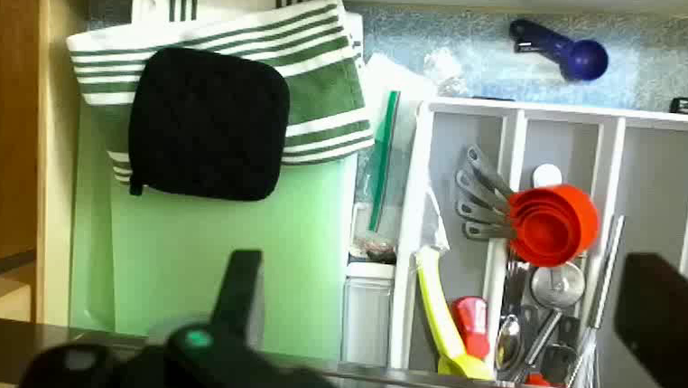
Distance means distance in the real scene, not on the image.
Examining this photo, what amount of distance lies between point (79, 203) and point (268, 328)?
0.917ft

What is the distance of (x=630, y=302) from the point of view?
0.156 meters

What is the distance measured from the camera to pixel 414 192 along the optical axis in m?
0.784

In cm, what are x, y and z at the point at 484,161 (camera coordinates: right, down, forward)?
(16.6, -3.8, 79.4)

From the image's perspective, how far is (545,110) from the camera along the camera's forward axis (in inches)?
29.89

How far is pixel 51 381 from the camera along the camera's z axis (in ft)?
0.327

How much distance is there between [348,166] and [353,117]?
105mm

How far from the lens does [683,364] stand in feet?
0.440

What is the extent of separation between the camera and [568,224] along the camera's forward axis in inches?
28.56

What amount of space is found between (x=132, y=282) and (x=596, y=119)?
0.578 m

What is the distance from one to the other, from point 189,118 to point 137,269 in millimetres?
218

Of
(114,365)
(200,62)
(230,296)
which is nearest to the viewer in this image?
(114,365)

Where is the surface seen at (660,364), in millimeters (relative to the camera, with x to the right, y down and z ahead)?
(67, 36, 143)

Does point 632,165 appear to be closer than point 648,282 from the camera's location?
No

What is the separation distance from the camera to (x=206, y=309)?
797 mm

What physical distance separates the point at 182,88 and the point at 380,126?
0.235m

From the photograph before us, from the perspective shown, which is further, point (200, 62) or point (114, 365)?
point (200, 62)

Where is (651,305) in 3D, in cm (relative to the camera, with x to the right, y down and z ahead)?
(6.6, 2.4, 14.6)

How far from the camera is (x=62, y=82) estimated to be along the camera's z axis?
2.458 feet

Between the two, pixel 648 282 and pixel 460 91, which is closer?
pixel 648 282

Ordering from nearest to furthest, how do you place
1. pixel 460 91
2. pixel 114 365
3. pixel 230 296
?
1. pixel 114 365
2. pixel 230 296
3. pixel 460 91

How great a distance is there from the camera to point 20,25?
1.298m

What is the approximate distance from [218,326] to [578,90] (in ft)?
2.385
